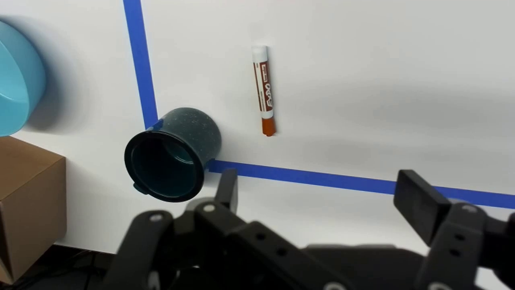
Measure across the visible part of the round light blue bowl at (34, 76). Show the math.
Real span ~ 12.6 cm
Edges: (22, 34), (22, 127)
Span in the image = 127 - 34 = 93 px
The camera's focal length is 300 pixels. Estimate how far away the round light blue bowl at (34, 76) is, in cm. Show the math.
Distance from the camera = focal length * real span / span in the image = 300 * 12.6 / 93 = 40.6 cm
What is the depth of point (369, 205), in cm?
44.9
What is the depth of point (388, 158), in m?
0.405
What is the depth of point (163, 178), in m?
0.405
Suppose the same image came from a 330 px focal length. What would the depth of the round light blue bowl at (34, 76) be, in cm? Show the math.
Distance from the camera = focal length * real span / span in the image = 330 * 12.6 / 93 = 44.7 cm
